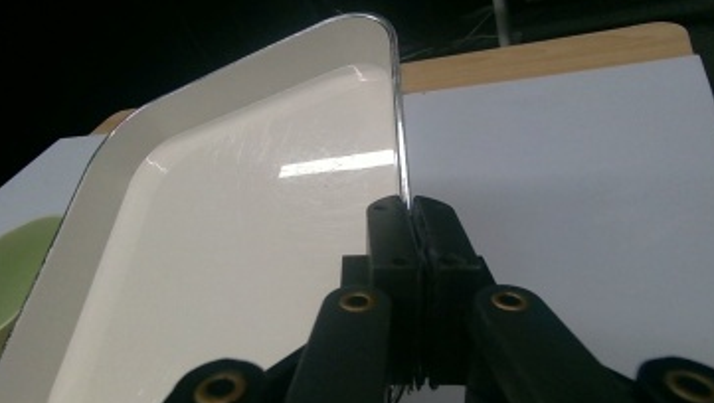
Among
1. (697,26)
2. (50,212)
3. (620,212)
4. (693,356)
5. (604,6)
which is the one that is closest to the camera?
(693,356)

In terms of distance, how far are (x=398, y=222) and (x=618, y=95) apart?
0.272m

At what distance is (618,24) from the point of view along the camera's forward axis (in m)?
1.507

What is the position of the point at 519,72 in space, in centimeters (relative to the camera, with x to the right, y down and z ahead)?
(14.8, -11.8, 38.7)

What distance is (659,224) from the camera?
0.211 meters

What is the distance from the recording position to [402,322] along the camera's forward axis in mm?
77

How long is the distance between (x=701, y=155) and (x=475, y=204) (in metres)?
0.125

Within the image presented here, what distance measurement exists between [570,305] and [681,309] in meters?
0.044

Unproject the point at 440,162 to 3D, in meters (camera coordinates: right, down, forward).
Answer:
(0.060, -0.028, 0.308)

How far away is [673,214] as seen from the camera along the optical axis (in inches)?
8.35

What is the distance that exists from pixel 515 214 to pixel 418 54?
5.692ft

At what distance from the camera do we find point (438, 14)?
171.6 cm

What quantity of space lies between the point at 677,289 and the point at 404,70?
0.350 m

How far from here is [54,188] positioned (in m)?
0.538

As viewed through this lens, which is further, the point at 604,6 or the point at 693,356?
the point at 604,6

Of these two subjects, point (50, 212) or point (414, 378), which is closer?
point (414, 378)

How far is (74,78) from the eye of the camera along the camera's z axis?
1.068 meters

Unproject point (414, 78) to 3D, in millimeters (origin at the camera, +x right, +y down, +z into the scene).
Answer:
(60, -129, 449)

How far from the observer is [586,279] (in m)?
0.205

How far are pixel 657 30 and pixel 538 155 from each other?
0.201 metres

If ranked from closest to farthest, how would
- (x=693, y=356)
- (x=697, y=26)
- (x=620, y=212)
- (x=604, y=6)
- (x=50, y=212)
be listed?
(x=693, y=356)
(x=620, y=212)
(x=50, y=212)
(x=697, y=26)
(x=604, y=6)

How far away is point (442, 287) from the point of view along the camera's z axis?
2.99 inches

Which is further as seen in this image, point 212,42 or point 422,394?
point 212,42
